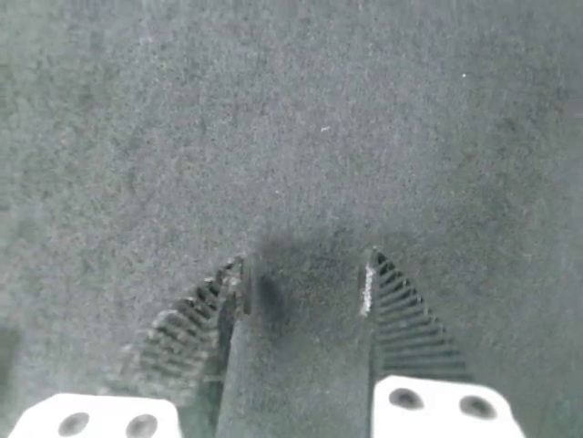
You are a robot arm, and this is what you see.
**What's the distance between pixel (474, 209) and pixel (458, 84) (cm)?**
4.2

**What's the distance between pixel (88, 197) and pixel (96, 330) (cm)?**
4.3

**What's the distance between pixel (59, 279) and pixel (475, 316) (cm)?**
13.7

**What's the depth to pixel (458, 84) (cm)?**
13.8

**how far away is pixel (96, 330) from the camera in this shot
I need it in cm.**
13.3

